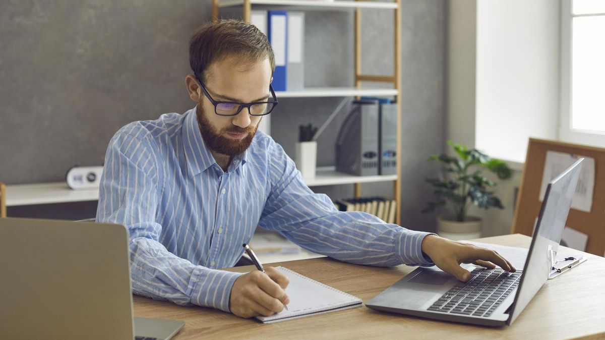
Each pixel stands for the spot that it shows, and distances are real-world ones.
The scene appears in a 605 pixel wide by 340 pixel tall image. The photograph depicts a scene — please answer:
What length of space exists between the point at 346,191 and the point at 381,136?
0.47 m

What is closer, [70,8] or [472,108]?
[70,8]

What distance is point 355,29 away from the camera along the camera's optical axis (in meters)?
3.30

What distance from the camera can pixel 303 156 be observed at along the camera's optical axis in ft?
9.84

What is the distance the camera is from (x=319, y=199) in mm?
1733

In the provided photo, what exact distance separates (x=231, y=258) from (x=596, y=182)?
133 centimetres

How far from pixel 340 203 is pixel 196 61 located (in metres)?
1.70

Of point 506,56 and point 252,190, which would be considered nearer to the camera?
point 252,190

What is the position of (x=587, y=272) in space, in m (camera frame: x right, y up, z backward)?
(0.63, -0.23, -1.43)

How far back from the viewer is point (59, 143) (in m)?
2.85

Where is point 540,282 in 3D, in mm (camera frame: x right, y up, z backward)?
(470, -222, -1272)

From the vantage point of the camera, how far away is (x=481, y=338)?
1035 mm

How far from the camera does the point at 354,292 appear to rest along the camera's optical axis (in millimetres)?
1288

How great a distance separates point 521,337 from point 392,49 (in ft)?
8.49

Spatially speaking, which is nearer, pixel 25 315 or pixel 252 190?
pixel 25 315

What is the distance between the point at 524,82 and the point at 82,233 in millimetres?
2888

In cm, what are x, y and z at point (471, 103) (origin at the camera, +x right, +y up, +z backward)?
(88, 35, -336)

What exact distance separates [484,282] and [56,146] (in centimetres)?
216

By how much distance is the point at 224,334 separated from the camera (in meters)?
1.06

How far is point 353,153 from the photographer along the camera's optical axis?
311cm

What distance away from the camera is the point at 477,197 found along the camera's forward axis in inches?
121

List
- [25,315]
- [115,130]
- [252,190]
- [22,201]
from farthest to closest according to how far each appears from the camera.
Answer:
[115,130]
[22,201]
[252,190]
[25,315]

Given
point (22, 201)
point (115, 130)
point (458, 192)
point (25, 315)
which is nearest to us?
point (25, 315)
